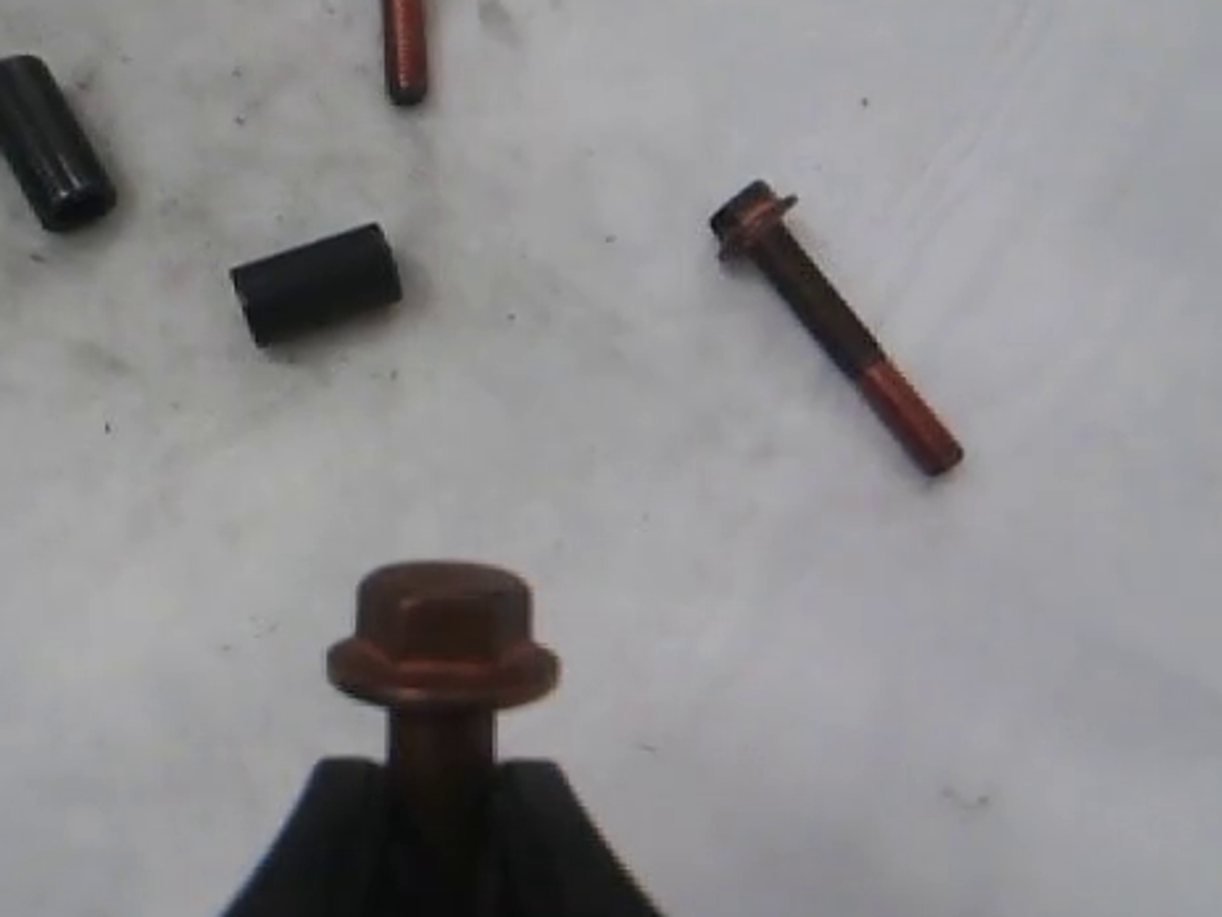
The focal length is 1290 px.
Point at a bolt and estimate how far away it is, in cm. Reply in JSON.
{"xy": [749, 225], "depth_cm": 27.8}
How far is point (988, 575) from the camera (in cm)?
28.4
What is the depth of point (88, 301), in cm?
28.7
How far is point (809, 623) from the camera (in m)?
0.281
